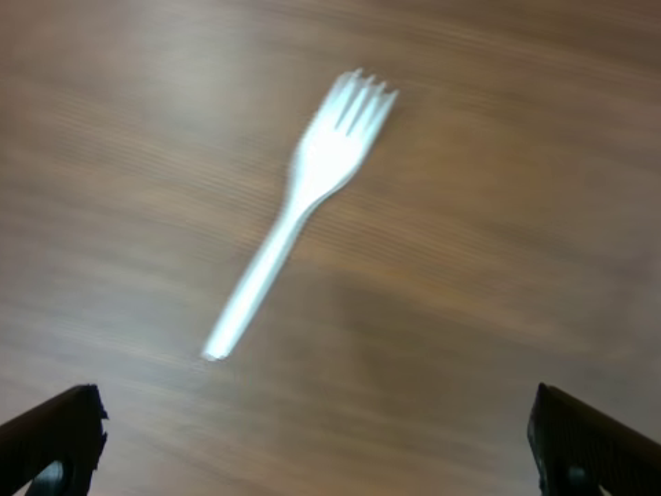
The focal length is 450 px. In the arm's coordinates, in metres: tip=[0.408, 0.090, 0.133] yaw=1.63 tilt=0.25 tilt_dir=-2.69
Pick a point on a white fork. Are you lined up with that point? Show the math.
White fork: pixel (343, 128)
Where the gripper would land: (343, 250)
Error right in the image ≈ -0.001 m
Error up in the image ≈ 0.062 m
Image right, in the arm's axes = (cos(yaw), sin(yaw)) = (cos(1.63), sin(1.63)) = (-0.059, 0.998)
Image up, in the arm's axes = (-sin(yaw), cos(yaw)) = (-0.998, -0.059)
Move = error right × image right + error up × image up = -0.001 × (-0.059, 0.998) + 0.062 × (-0.998, -0.059) = (-0.062, -0.005) m
New position = tip + move = (0.408, 0.090) + (-0.062, -0.005) = (0.346, 0.085) m
Distance to move = √((-0.062)² + (-0.005)²) = 0.062 m
Lined up (within 0.02 m)? 0.062 ≥ 0.02, so no
